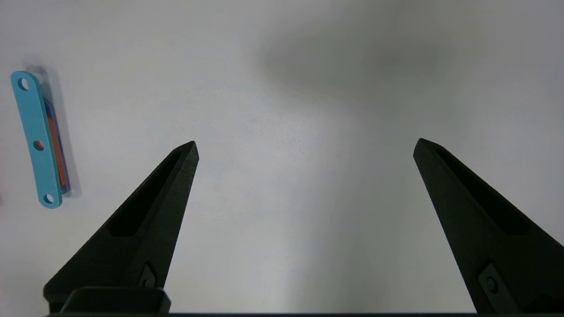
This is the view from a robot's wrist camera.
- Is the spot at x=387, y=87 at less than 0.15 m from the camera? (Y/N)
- N
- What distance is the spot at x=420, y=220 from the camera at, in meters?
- 0.237 m
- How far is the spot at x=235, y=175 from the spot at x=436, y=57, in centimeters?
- 17.4 cm
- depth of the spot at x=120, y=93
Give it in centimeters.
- 22.6 cm
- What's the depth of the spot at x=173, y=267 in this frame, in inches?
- 10.9 in
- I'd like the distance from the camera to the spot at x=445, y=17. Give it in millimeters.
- 189 mm
